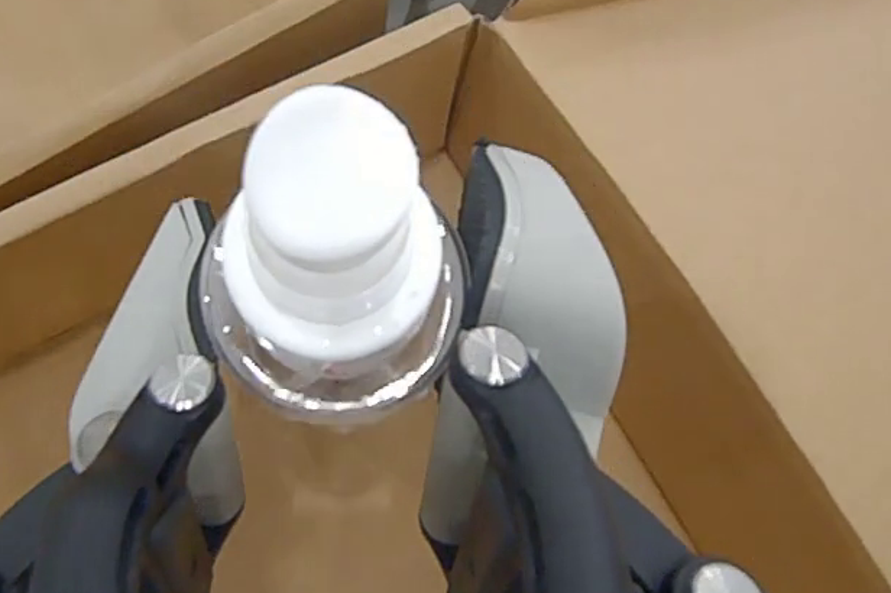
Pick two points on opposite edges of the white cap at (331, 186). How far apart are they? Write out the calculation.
Real size: about 3.5 cm
Endpoints: (331, 87), (331, 365)
Apparent size = 365 - 87 = 278 px
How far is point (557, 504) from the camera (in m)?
0.072
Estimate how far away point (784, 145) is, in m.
0.181
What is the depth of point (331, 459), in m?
0.200
